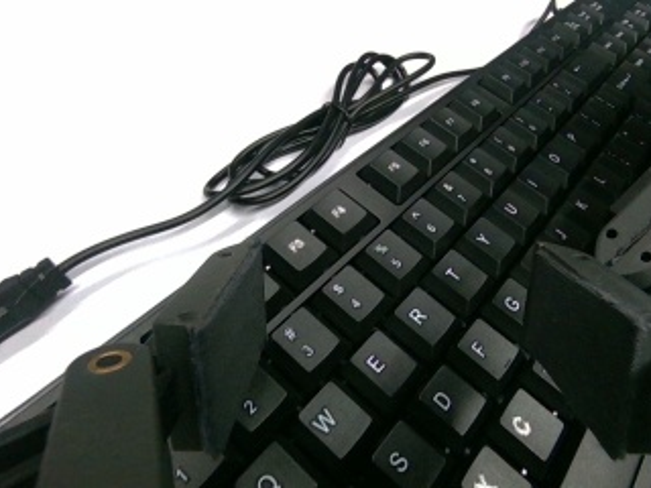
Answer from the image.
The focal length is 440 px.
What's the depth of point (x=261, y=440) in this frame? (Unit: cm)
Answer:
10.4 centimetres.
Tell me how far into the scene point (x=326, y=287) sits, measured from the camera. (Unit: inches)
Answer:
4.9 inches.
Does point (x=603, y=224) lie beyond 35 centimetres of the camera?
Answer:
No.
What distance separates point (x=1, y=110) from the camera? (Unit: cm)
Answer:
18.5 centimetres.
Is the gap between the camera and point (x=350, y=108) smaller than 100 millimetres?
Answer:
No.
